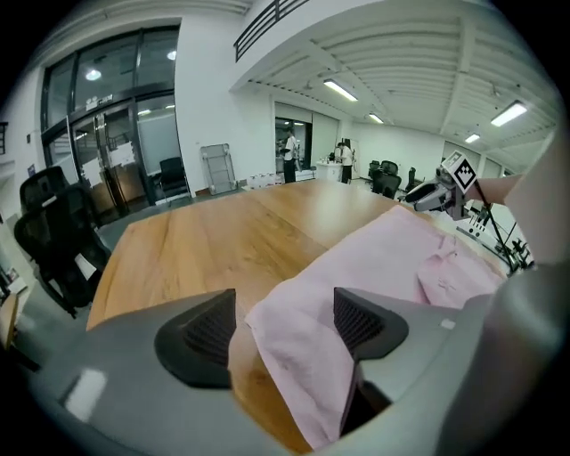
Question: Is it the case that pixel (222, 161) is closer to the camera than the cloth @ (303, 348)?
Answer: no

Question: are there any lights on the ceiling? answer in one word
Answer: yes

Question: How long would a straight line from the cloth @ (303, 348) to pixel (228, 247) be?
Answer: approximately 0.21 m

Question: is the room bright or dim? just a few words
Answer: bright and well lit

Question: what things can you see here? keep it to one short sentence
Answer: there's a wooden table with pink fabric on it, black office chairs, glass doors, people in the background and gripper jaws up close.

